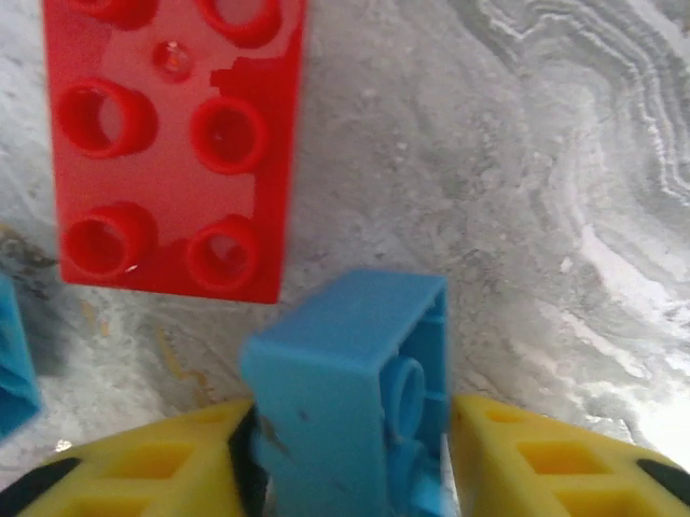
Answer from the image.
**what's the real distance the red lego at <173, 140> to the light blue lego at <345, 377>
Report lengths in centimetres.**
3.8

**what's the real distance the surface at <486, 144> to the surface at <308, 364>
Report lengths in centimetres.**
5.0

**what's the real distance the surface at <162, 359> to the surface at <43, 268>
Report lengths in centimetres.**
2.8

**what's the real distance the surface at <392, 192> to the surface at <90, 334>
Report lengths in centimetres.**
6.6

